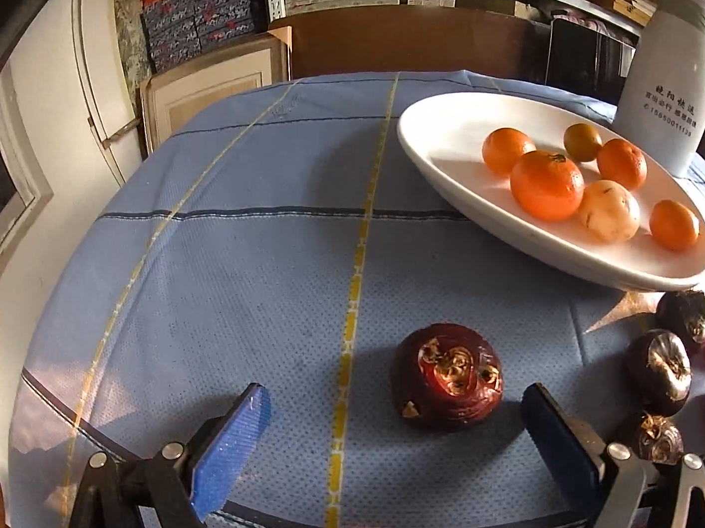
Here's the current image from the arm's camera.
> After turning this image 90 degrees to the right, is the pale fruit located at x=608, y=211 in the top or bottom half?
bottom
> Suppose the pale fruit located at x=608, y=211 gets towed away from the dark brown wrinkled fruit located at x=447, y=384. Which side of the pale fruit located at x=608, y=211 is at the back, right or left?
left
